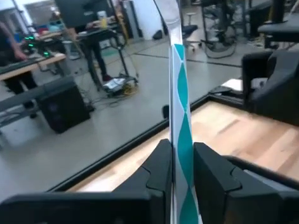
Please tell me the depth of point <5, 166> as seen from the camera.

2.49 m

Is point <142, 93> out past 2 m from the camera? (yes/no)

yes

Compute the depth of the teal-patterned knife @ <180, 133> in camera coordinates.

0.10 m

Please report the distance between the lens and point <218, 62>.

3.74 m

Taking 4 m as the threshold, is point <87, 55> beyond it from the camera? (yes/no)

no

which is deeper point <224, 170> or point <212, 69>

point <212, 69>

